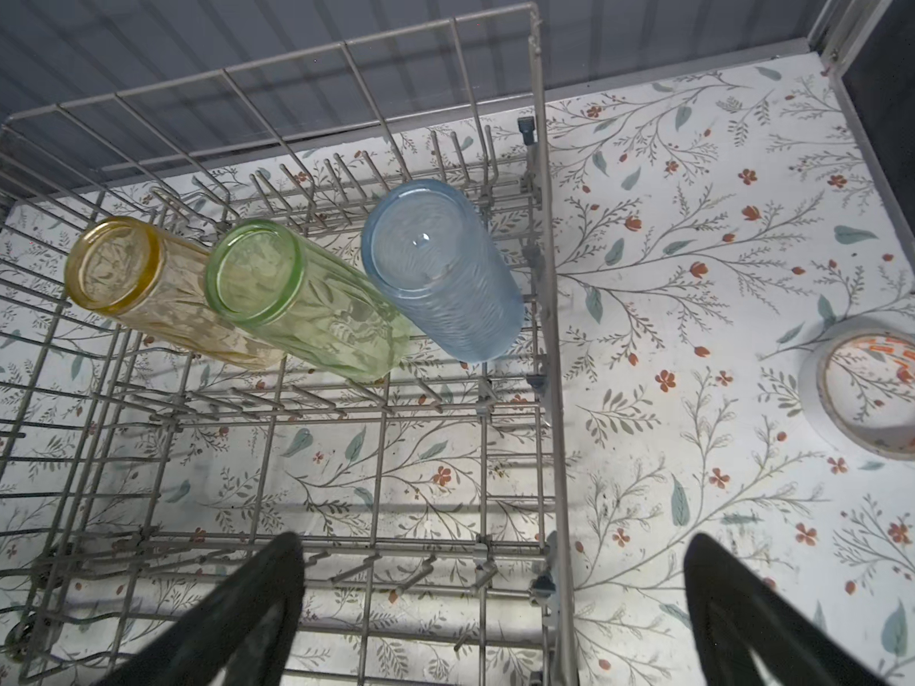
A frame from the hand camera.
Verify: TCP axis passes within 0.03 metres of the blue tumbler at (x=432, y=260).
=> no
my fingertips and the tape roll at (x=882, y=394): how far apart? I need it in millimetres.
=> 362 millimetres from the fingertips.
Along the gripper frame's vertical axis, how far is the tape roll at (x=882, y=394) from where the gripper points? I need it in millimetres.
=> The up/down move of the end effector in its own frame that lines it up with the tape roll at (x=882, y=394) is 84 millimetres down.
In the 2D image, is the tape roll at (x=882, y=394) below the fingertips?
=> No.
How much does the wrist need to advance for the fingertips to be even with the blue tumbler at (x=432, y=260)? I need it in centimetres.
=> Around 13.6 centimetres to go.
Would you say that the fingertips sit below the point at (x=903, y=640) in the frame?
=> No.
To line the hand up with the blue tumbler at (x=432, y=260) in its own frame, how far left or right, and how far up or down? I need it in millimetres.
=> It's 30 millimetres to the left and 28 millimetres up in the gripper's frame.
